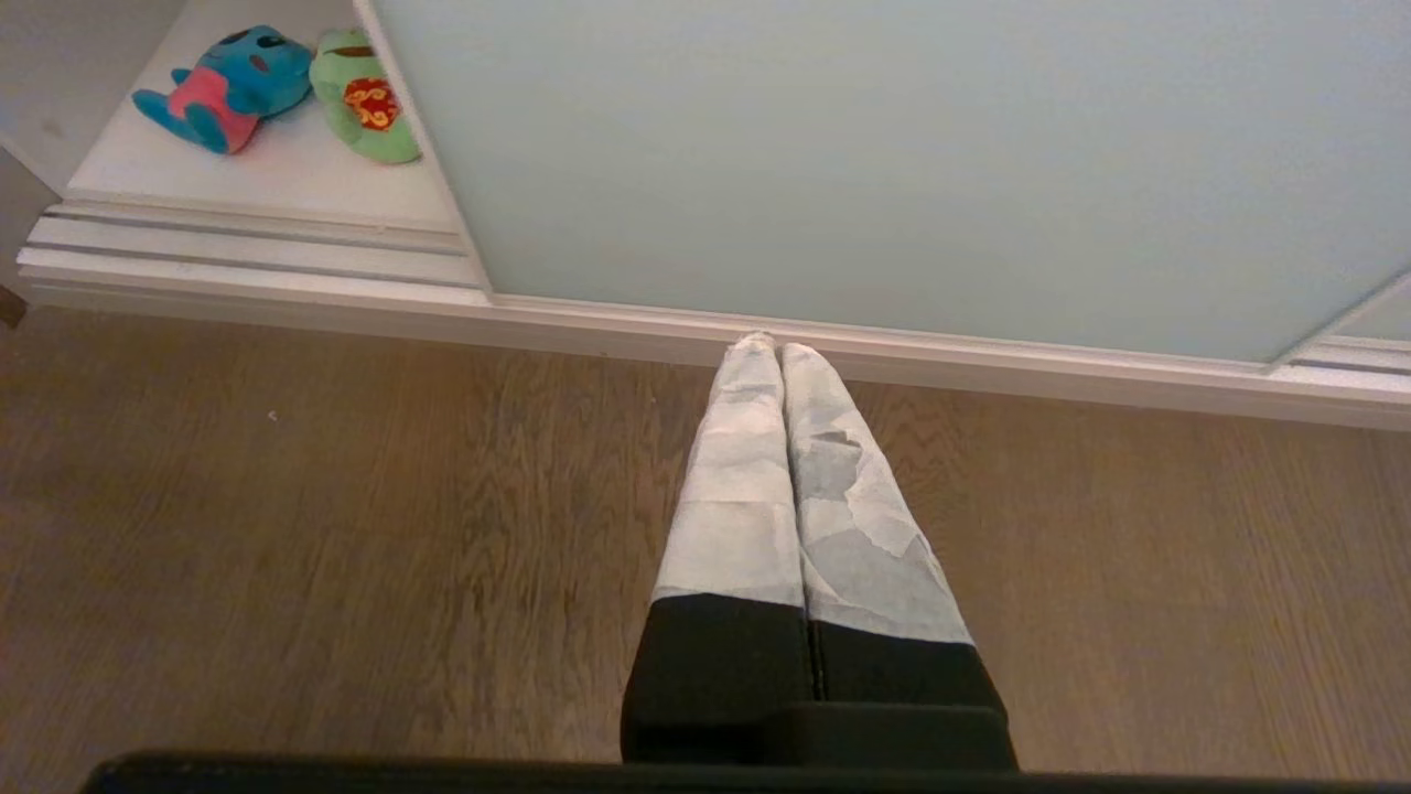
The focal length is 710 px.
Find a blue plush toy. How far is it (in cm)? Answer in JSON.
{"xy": [247, 81], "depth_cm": 75.3}
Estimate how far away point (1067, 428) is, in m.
0.765
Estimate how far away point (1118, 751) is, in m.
0.636
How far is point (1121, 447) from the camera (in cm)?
75.9
